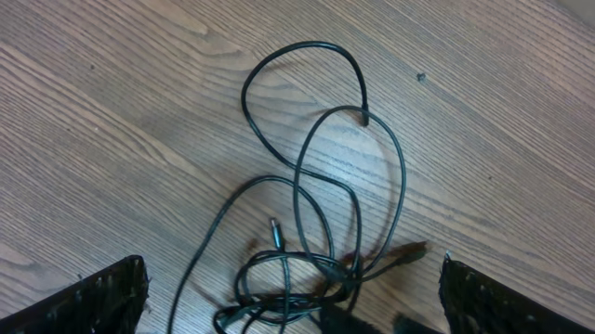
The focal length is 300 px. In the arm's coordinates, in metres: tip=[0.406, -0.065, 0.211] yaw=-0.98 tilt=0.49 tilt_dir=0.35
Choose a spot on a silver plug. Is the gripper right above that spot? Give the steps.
Silver plug: pixel (274, 230)
Where the gripper would land: (270, 203)
Offset right in the picture ≈ 0.005 m
Offset up in the picture ≈ -0.028 m
Picture right, in the arm's axes = (cos(yaw), sin(yaw)) = (cos(-0.98), sin(-0.98)) = (0.557, -0.830)
Picture up, in the arm's axes = (-sin(yaw), cos(yaw)) = (0.830, 0.557)
Move = offset right × picture right + offset up × picture up = 0.005 × (0.557, -0.830) + (-0.028) × (0.830, 0.557) = (-0.020, -0.020) m
Target = tip + move = (0.406, -0.065) + (-0.020, -0.020) = (0.386, -0.085) m
Length of the move = √((-0.020)² + (-0.020)²) = 0.028 m
Lined up (within 0.02 m)? 0.028 ≥ 0.02, so no
